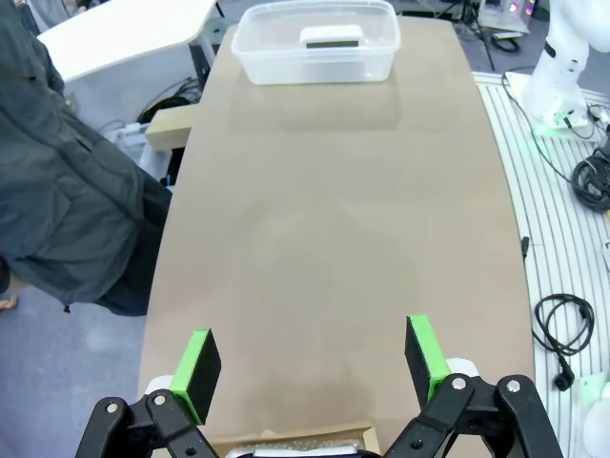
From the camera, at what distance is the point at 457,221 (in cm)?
52.0

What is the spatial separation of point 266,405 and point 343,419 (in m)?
0.108

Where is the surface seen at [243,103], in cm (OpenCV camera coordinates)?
(-13.3, -26.9, 67.2)

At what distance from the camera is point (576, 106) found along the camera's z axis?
0.665 m

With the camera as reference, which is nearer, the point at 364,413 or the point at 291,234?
the point at 364,413

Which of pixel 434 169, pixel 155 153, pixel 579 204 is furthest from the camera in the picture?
pixel 155 153

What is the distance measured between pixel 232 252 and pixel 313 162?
0.206 meters

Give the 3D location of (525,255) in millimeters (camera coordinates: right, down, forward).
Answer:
(435, 42, 598)

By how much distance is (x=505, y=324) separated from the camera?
44.4 cm

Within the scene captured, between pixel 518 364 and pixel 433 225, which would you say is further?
pixel 433 225

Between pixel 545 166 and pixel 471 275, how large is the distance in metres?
0.457

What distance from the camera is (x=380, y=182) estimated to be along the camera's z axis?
1.843 ft

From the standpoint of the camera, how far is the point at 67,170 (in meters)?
0.509

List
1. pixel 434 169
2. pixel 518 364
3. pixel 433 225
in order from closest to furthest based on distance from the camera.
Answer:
pixel 518 364 → pixel 433 225 → pixel 434 169

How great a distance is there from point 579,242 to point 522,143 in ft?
0.928

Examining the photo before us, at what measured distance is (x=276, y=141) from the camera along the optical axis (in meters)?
0.619

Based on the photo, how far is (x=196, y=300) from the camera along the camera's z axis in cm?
51.1

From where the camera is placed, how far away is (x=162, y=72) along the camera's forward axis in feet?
7.187

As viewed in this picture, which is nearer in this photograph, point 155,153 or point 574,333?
point 574,333

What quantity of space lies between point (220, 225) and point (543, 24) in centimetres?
335.9

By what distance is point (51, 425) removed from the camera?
1.266 metres

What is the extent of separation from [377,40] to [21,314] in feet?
7.464

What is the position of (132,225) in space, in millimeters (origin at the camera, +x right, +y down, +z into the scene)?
(-391, -19, 704)
